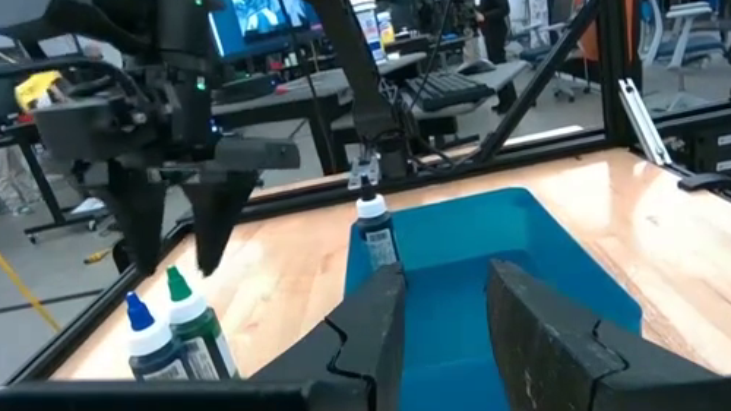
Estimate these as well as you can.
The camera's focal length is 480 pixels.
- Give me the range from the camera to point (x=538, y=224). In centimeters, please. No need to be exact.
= 44
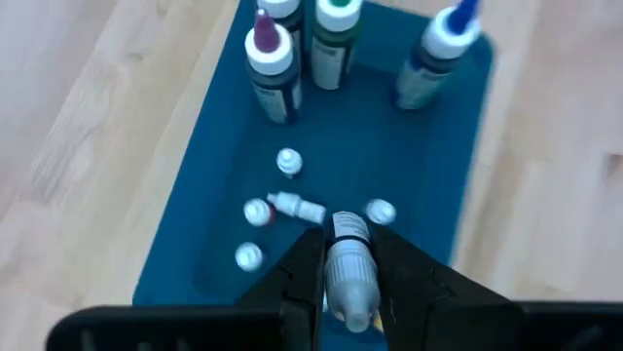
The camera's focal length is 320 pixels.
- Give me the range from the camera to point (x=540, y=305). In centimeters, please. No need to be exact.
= 3
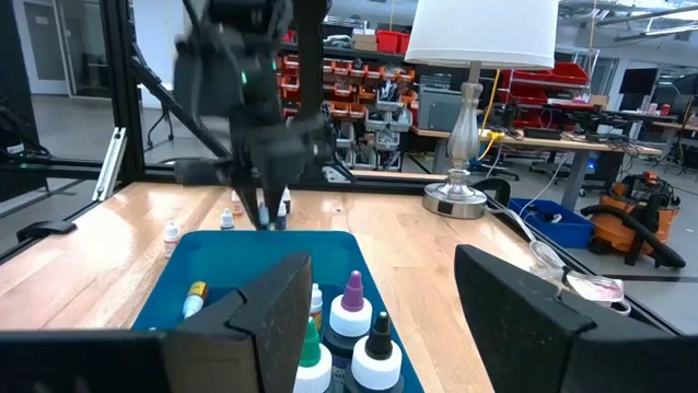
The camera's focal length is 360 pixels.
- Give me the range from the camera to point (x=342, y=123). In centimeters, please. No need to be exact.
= 231
